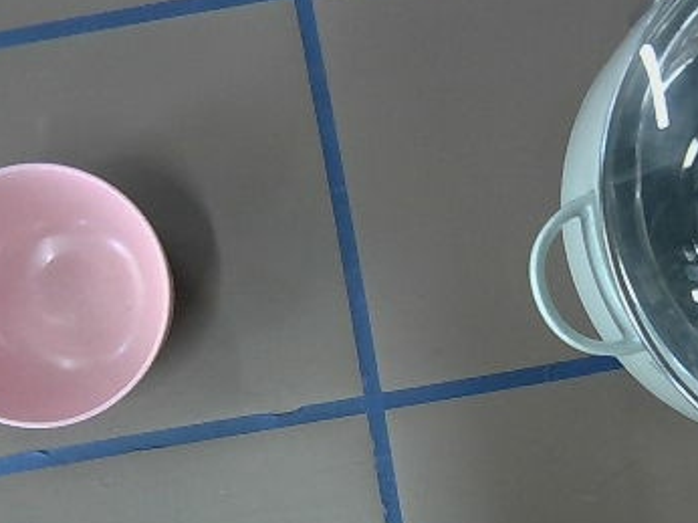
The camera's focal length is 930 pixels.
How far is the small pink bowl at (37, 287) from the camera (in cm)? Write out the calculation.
True span ~ 13.4 cm
Edge pixels: (39, 164), (39, 427)
Apparent span = 427 - 164 = 263 px
Depth = focal length * true span / apparent span = 930 * 13.4 / 263 = 47.4 cm
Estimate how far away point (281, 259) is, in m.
0.527
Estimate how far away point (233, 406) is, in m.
0.528
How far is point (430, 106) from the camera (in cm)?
52.7
